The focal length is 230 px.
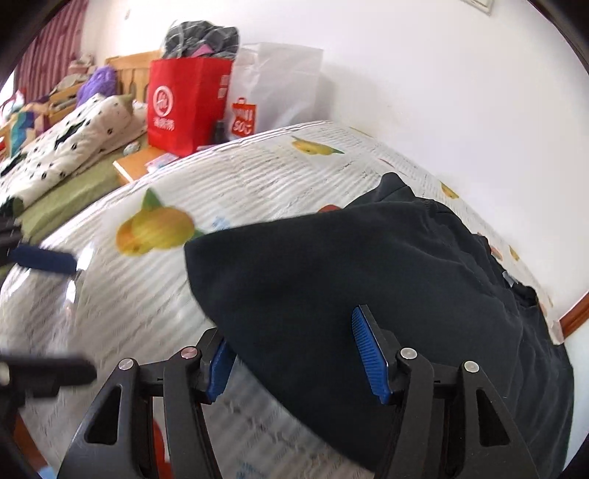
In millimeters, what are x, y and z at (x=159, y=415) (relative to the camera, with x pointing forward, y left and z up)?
(72, 67, -80)

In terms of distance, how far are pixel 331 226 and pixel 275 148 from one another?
0.183 metres

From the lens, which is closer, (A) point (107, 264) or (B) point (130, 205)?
(A) point (107, 264)

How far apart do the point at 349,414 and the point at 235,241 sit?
0.108 meters

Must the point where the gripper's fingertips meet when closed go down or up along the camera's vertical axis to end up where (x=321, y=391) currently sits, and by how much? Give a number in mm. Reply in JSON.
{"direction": "down", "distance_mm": 30}

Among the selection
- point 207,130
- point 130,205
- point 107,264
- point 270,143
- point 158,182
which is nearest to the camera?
point 107,264

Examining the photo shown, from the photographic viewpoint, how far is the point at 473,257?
8.88 inches

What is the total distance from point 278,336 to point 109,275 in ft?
0.381

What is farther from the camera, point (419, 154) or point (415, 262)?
point (419, 154)

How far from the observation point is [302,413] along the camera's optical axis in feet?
0.289

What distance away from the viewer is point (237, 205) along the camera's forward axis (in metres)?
0.187

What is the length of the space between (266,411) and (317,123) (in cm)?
47.0

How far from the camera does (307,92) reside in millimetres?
428

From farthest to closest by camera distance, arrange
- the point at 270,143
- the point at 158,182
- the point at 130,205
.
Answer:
the point at 270,143
the point at 158,182
the point at 130,205

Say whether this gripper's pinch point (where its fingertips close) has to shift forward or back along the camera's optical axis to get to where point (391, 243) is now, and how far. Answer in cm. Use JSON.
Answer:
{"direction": "forward", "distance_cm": 3.3}

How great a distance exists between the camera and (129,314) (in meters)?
0.100

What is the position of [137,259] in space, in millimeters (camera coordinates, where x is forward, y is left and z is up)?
(123, 108, -6)

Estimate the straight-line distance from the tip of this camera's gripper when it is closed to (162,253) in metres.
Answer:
0.099

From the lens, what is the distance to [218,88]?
431 millimetres

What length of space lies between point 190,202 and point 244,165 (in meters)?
0.086

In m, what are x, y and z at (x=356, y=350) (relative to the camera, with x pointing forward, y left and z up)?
(0.108, -0.030, -0.052)

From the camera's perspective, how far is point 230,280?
0.357 feet

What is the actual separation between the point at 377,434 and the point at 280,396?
0.054 meters

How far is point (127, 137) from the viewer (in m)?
0.617

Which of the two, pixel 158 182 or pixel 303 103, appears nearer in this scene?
pixel 158 182

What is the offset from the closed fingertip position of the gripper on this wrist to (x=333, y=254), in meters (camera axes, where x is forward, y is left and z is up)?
(0.012, -0.021, 0.034)

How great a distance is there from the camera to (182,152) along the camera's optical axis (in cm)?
49.5
